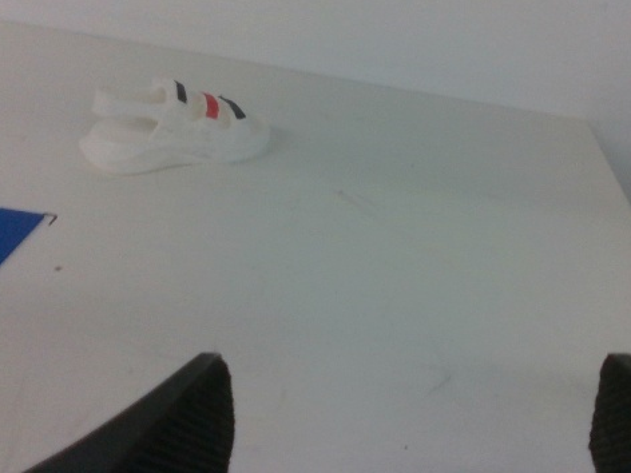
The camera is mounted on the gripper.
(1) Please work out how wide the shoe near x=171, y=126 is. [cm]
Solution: 6.1
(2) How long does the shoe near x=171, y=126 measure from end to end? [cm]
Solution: 10.7
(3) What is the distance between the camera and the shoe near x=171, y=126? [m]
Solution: 0.409
